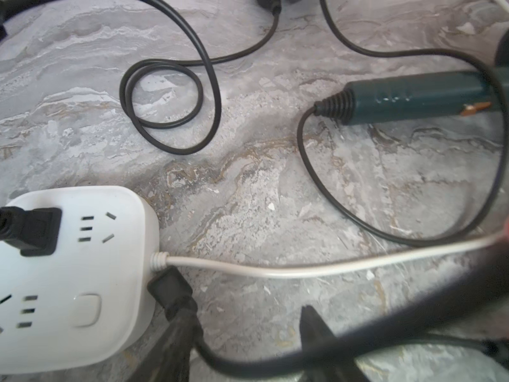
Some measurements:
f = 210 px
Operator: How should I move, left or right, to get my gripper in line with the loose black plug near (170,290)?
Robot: left
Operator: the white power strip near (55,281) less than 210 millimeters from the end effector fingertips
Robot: yes
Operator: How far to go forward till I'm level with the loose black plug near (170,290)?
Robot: 24 millimeters
